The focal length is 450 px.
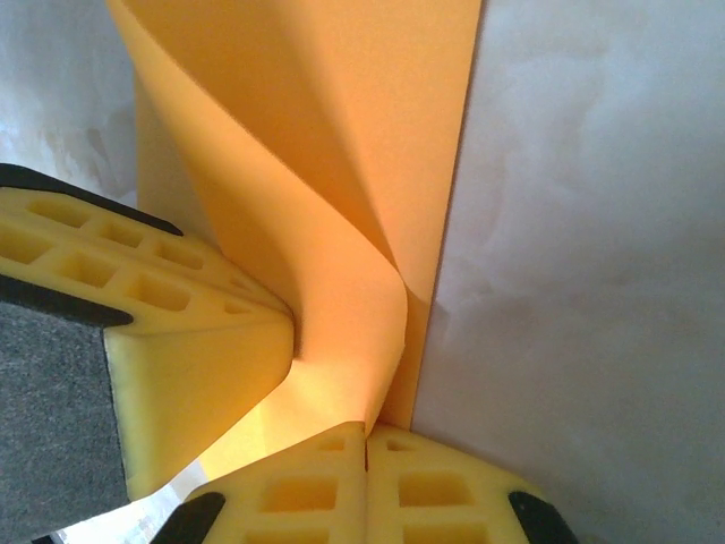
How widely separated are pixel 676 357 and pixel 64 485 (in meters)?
0.094

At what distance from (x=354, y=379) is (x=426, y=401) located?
0.016 meters

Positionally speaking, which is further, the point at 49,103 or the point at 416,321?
the point at 49,103

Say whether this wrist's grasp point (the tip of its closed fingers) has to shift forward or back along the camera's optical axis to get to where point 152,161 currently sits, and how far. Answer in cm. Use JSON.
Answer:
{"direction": "forward", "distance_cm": 2.7}

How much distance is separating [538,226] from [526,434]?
33mm

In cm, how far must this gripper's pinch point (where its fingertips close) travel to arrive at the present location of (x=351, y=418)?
0.6

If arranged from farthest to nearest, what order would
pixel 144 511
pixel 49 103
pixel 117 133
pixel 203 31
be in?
1. pixel 144 511
2. pixel 49 103
3. pixel 117 133
4. pixel 203 31

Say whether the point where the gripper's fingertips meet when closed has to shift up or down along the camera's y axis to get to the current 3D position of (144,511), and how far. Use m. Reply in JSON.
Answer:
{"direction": "down", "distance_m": 0.065}

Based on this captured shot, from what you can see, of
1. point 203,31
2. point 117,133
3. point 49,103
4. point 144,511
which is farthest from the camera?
point 144,511

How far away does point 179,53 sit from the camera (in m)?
0.091

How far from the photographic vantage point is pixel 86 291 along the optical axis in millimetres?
70

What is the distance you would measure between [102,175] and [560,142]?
13.8 cm

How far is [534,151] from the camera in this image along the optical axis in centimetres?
6.0

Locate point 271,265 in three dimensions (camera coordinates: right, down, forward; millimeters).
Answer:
(-20, -2, 98)

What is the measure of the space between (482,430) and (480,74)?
2.22 inches

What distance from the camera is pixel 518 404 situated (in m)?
0.070

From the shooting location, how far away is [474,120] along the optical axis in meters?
0.065

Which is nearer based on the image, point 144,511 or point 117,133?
point 117,133

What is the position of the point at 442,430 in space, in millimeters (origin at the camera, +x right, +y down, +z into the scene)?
(15, 28, 81)

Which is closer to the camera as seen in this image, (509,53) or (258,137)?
(509,53)

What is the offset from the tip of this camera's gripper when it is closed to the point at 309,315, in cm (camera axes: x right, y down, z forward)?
(-1.2, -2.7, 0.1)

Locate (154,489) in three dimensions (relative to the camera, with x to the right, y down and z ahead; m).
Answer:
(-0.037, 0.037, 0.078)

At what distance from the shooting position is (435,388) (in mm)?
80

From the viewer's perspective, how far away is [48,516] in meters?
0.074

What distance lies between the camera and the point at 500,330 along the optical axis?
0.069 metres

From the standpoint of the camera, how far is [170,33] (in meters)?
0.090
